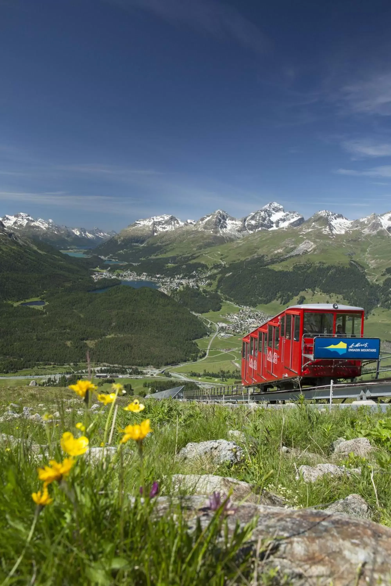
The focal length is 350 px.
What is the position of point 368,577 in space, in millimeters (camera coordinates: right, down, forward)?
(802, 1322, 1612)

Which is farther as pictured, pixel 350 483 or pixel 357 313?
pixel 357 313

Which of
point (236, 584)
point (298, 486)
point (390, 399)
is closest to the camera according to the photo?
point (236, 584)

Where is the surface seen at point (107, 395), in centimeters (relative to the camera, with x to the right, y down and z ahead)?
(-59, 69, 233)

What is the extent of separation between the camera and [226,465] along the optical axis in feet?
13.8

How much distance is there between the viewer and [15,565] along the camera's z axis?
47.9 inches

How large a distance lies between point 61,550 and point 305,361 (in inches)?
662

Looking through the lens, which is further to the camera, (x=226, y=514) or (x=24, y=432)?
(x=24, y=432)

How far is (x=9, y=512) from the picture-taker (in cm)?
165

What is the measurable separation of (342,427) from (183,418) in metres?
3.05

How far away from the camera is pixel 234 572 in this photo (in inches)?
58.1

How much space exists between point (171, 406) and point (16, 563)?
755 cm

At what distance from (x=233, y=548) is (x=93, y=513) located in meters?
0.65

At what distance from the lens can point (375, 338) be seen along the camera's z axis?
16.7 metres

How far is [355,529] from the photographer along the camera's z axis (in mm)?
1930

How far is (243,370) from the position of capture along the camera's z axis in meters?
28.9

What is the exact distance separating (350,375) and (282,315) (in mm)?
4497

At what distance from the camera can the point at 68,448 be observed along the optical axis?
1313 millimetres

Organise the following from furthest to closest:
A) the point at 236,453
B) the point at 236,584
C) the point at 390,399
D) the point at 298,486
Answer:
the point at 390,399 → the point at 236,453 → the point at 298,486 → the point at 236,584

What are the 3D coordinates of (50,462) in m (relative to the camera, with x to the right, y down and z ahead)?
(-0.54, 0.63, 1.28)

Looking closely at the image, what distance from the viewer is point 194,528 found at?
5.90ft

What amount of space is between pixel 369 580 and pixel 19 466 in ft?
6.40
